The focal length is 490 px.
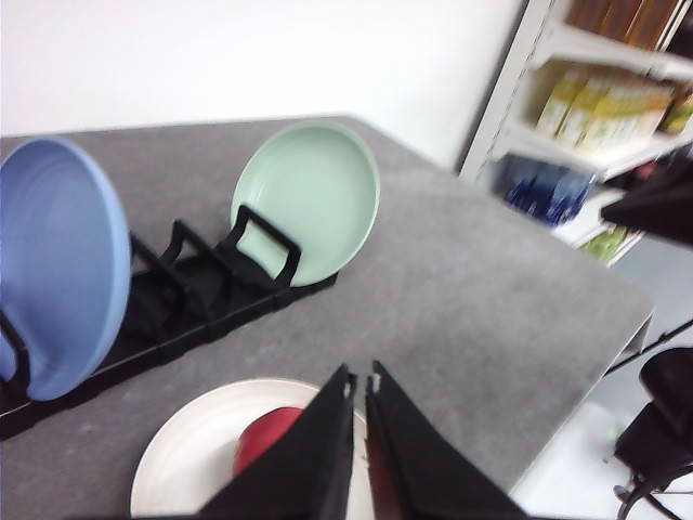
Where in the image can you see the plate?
(179, 460)

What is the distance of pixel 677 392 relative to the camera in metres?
0.47

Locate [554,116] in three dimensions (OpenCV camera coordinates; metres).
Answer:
(0.658, -0.484, 1.674)

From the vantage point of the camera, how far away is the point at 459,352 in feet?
1.97

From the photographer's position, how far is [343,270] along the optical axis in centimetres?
67.5

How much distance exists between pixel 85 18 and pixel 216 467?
656 millimetres

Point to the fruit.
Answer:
(265, 437)

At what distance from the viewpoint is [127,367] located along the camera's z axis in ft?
1.44

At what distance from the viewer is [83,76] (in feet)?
2.46

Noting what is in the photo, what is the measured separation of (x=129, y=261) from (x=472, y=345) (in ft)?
1.38

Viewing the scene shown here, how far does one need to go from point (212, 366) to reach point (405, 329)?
237 mm

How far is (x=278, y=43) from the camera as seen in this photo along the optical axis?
99.4cm

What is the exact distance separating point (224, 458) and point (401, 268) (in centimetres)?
39.0

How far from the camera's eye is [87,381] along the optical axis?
1.345 ft

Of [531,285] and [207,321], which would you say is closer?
[207,321]

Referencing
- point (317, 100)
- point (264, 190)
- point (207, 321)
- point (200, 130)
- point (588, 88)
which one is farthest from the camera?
point (588, 88)

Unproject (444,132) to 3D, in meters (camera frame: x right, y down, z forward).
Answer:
(0.286, -0.432, 1.679)

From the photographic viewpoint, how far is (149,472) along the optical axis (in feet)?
1.19

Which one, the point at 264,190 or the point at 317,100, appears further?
the point at 317,100
